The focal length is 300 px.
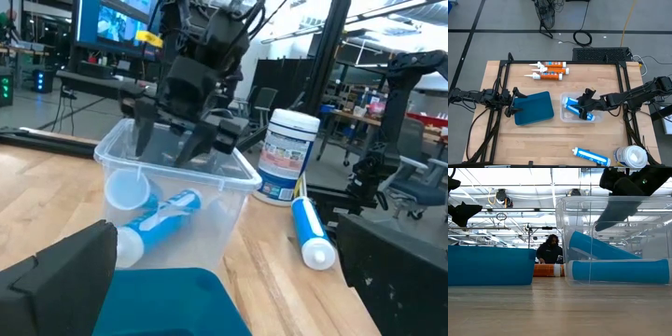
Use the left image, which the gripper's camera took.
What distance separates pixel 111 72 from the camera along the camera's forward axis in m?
1.329

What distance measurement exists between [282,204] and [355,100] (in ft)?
15.920

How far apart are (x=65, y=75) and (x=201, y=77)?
109.9 cm

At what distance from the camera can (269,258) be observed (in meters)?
0.497

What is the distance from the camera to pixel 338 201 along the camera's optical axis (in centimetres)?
89.1

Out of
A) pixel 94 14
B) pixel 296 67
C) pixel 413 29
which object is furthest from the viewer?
pixel 413 29

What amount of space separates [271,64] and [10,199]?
4.854 metres

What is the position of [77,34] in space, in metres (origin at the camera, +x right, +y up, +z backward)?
(-0.582, 0.531, -1.146)

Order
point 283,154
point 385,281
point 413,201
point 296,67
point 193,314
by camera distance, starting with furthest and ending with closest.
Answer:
point 296,67 → point 413,201 → point 283,154 → point 193,314 → point 385,281

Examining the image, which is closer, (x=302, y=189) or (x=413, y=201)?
(x=302, y=189)

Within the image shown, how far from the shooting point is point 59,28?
4734 mm

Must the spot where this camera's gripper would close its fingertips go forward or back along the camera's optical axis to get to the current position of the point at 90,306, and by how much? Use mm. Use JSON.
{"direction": "back", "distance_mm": 30}

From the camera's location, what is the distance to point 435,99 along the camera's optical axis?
4.724m

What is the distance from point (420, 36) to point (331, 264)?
6.379 meters

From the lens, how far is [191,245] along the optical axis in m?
0.349

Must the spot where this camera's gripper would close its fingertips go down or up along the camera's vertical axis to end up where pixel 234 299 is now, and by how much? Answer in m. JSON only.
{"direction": "down", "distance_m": 0.146}

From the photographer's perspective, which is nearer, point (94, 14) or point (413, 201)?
point (94, 14)

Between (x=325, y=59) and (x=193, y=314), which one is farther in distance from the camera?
(x=325, y=59)

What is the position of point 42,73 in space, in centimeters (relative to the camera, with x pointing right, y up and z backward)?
(-298.1, 156.0, -469.7)

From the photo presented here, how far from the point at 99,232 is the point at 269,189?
2.176 ft

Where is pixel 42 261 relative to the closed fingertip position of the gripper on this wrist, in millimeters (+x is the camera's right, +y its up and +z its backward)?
(-43, -2, 43)

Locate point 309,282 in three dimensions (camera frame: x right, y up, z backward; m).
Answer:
(0.127, -0.172, -0.465)

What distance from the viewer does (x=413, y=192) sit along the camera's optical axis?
2.722 metres

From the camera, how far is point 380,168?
2.836 ft

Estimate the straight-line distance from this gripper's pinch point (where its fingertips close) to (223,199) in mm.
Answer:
228

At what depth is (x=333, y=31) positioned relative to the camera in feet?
2.476

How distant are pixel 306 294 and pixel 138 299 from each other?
0.256 meters
